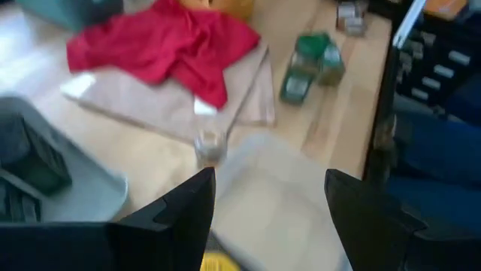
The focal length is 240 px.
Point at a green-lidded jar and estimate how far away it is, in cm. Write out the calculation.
Pixel: (311, 44)
Opposite edges: (290, 103), (315, 35)
Size in pixels = √((315 - 290)² + (103 - 35)²) = 72 px
Real size ≈ 10.9 cm
Depth = focal length × real size / size in pixels = 240 × 10.9 / 72 = 36.3 cm
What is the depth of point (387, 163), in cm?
33.3
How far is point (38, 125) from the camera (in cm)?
26.6
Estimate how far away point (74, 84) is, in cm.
38.3
